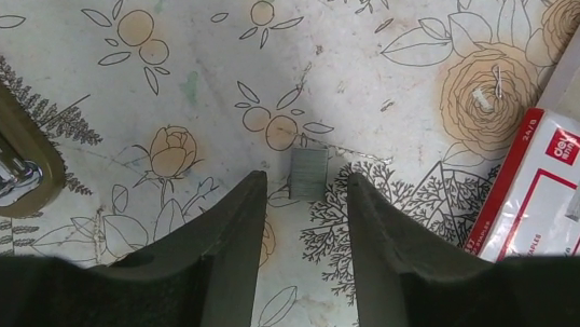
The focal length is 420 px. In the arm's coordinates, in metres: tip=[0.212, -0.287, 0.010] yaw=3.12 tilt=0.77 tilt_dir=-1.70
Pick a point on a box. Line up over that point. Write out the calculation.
Box: at (567, 161)
Spot straight below the gripper: (304, 179)
Offset right in the image ~ 0.088 m
Offset up in the image ~ 0.008 m
Image right, in the arm's axes = (cos(yaw), sin(yaw)) = (cos(3.12), sin(3.12)) = (-1.000, 0.022)
Image up, in the arm's axes = (-sin(yaw), cos(yaw)) = (-0.022, -1.000)
Move = offset right * image right + offset up * image up = 0.088 * (-1.000, 0.022) + 0.008 * (-0.022, -1.000) = (-0.088, -0.006) m
New position = tip + move = (0.212, -0.287) + (-0.088, -0.006) = (0.124, -0.293) m
Distance to move = sqrt((-0.088)**2 + (-0.006)**2) = 0.088 m
Already lined up (within 0.02 m)? 0.088 >= 0.02, so no
